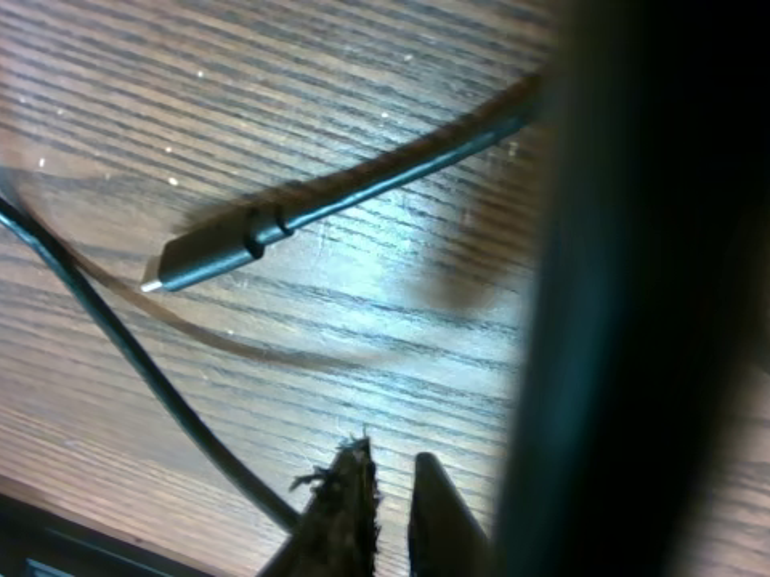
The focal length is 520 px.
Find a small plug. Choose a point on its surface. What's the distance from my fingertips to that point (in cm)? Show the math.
Where the fingertips would meet: at (398, 476), depth ≈ 9.5 cm
Small plug: at (228, 242), depth ≈ 10.8 cm
Ahead = object depth - fingertip depth = 10.8 - 9.5 = 1.3 cm
Right of the fingertips ≈ -3.5 cm
Down from the fingertips ≈ -4.4 cm
Straight-line distance = √(ahead² + right² + down²) = √(1.3² + (-3.5)² + (-4.4)²) = 5.8 cm
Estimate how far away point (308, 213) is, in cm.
10.1
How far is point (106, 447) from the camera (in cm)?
18.5
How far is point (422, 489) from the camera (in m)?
0.075
